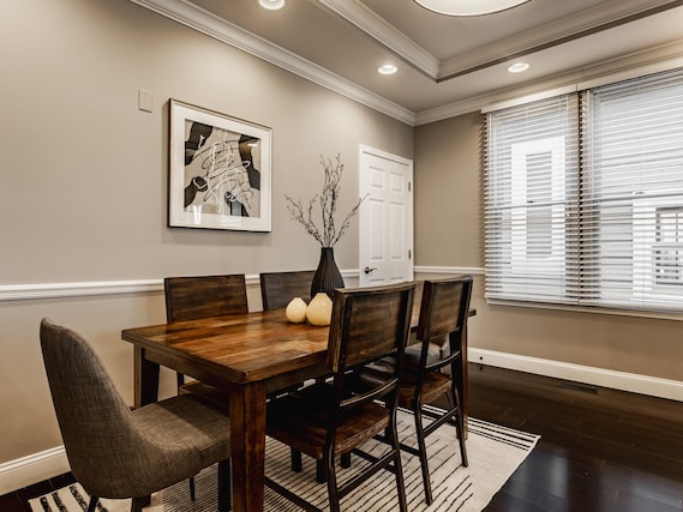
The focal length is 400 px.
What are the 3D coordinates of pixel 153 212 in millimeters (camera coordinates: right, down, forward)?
(-1125, -258, 2381)

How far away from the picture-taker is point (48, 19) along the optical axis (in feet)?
6.52

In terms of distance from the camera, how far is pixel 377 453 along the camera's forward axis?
218cm

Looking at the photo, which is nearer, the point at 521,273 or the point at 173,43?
the point at 173,43

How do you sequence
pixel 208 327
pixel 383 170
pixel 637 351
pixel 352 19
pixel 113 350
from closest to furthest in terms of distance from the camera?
pixel 208 327
pixel 113 350
pixel 352 19
pixel 637 351
pixel 383 170

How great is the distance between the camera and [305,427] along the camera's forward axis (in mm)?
1468

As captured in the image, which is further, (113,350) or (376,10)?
(376,10)

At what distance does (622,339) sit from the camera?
3.32m

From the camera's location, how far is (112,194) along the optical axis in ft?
7.25

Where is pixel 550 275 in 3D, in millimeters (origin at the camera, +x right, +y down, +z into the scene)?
(1850, 171, 3621)

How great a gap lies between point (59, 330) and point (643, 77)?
4101 mm

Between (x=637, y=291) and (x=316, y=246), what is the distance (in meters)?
2.57

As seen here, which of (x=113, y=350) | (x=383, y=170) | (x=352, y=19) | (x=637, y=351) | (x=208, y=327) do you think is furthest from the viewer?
(x=383, y=170)

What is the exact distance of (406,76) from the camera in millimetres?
3571

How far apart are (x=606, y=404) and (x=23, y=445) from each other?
3.64m

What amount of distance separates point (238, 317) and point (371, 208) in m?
2.23

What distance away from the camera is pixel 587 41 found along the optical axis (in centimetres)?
301

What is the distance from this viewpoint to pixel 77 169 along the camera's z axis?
208cm

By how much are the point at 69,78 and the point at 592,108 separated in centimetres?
379

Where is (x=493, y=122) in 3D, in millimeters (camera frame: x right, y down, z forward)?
(1485, -1299, 3971)

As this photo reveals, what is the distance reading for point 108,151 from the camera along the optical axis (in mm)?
2190

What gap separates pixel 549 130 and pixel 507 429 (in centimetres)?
261
